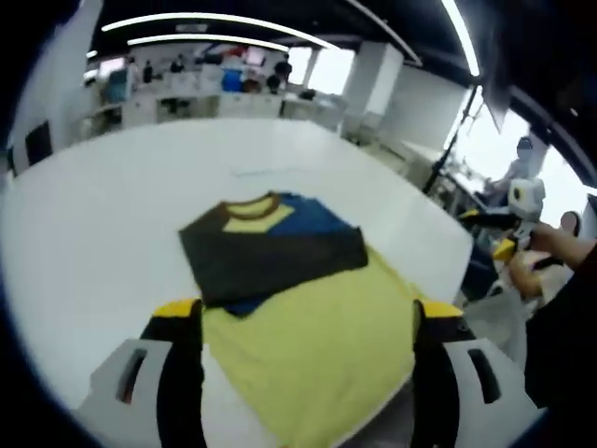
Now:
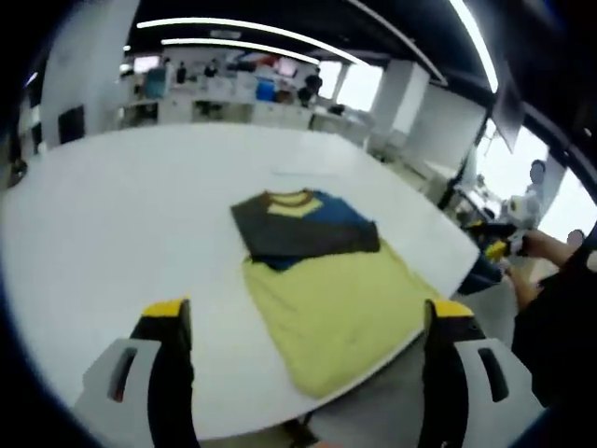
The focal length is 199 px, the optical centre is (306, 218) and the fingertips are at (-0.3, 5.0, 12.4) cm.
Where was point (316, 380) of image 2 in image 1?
[303, 440]
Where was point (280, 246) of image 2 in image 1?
[239, 282]
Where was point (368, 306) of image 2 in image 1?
[360, 343]
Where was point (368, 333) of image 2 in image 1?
[362, 376]
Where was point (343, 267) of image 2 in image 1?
[324, 294]
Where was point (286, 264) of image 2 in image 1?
[250, 306]
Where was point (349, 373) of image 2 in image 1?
[342, 429]
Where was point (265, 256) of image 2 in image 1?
[221, 300]
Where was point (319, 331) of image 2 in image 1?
[300, 387]
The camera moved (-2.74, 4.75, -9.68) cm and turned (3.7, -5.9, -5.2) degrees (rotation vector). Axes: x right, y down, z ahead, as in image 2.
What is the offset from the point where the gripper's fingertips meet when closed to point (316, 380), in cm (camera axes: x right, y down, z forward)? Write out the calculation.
Match in image 1: (303, 440)
Lens distortion: too large to triangulate
Depth ≈ 19.3 cm
Right of the camera ≈ 1.3 cm
Down from the camera ≈ 20.8 cm
Offset = (right, down, depth) - fingertips = (1.3, 20.8, 19.3) - (-0.3, 5.0, 12.4) = (1.6, 15.8, 6.9) cm
Between the fingers? no
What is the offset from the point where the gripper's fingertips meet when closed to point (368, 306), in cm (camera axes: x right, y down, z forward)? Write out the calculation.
Match in image 1: (360, 343)
Lens distortion: too large to triangulate
Depth ≈ 31.4 cm
Right of the camera ≈ 11.1 cm
Down from the camera ≈ 15.5 cm
Offset = (right, down, depth) - fingertips = (11.1, 15.5, 31.4) - (-0.3, 5.0, 12.4) = (11.4, 10.5, 19.0) cm
Between the fingers? no
